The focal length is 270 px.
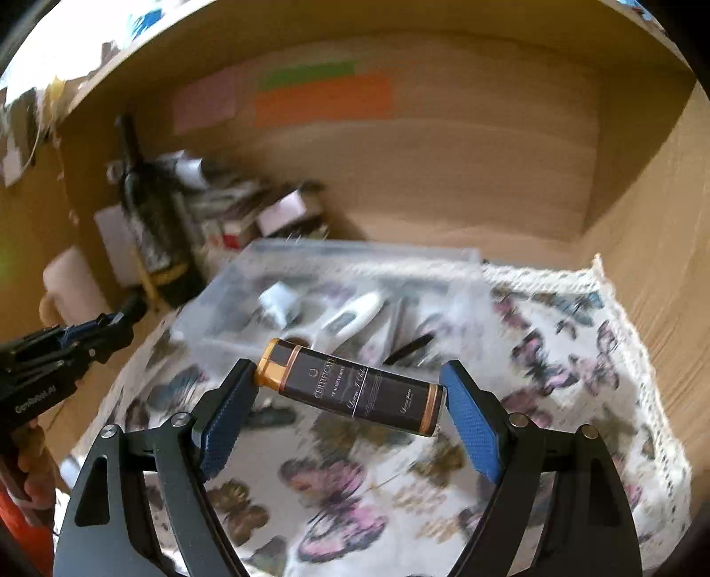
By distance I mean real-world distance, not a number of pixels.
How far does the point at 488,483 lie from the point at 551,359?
148 mm

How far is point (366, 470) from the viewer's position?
171mm

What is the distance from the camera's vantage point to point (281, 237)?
37.5cm

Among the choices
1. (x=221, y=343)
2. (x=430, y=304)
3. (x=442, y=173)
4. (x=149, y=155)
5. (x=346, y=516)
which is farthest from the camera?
(x=149, y=155)

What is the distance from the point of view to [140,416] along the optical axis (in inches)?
7.81

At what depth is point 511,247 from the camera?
374 millimetres

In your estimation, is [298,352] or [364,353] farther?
[364,353]

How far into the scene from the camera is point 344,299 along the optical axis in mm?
330

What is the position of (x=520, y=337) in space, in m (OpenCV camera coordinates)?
(0.185, 0.047, 0.249)

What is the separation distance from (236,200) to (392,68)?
27.1 cm

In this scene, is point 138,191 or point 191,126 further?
point 191,126

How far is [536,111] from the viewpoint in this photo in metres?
0.241

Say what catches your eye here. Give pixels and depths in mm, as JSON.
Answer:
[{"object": "dark tube", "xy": [351, 385], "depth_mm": 104}]

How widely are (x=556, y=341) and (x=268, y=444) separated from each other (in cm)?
30.6

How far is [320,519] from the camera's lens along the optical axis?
0.141 metres

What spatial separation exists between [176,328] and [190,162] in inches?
8.68

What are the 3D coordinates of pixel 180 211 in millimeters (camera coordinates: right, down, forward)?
(-228, -113, 312)

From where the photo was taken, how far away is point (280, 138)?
358mm
